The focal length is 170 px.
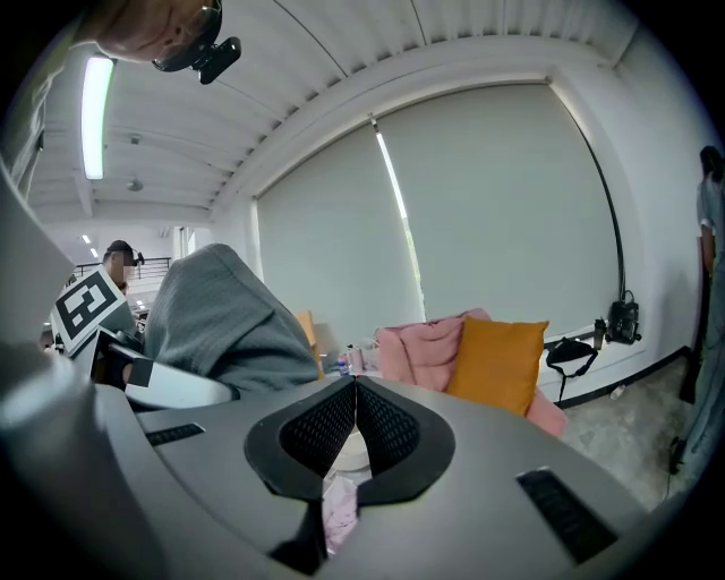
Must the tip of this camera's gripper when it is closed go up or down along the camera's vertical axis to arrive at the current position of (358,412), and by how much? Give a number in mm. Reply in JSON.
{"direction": "down", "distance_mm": 24}

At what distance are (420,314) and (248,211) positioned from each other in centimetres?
229.7

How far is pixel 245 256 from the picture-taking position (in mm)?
1800

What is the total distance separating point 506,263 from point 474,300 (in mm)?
344

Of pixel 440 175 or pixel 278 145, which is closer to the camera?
pixel 440 175

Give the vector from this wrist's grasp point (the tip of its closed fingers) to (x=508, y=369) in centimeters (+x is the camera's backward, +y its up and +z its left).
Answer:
(-40.1, -25.8, -57.6)

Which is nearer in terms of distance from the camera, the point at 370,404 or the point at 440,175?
the point at 370,404

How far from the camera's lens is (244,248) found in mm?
1804

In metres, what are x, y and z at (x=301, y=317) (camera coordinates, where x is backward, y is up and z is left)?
(-1.494, -0.254, 0.543)

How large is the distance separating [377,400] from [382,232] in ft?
4.42

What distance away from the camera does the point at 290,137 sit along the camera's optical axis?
1.28m

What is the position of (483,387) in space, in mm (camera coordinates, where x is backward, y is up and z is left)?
(-552, -399, -493)

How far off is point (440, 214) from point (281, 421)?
1318 mm

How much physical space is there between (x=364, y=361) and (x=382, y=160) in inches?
68.14

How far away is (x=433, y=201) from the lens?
3.574 feet

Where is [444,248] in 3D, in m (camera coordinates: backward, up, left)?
(-1.102, 0.286, -0.576)

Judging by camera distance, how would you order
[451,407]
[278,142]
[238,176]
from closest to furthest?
[451,407] → [278,142] → [238,176]

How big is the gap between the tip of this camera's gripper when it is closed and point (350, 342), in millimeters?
1525

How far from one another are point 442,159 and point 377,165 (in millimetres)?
520

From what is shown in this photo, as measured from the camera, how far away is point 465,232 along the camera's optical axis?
3.385ft

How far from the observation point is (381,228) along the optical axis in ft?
4.31

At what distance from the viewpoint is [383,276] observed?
4.469ft

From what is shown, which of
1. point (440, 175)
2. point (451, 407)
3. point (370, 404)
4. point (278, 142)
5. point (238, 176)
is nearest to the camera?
point (451, 407)

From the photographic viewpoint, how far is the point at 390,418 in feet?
0.22

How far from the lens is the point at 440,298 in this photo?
3.784ft

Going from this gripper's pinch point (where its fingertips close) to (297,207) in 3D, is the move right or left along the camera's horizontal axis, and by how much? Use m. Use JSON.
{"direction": "left", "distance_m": 0.662}

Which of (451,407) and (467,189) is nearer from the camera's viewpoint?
(451,407)
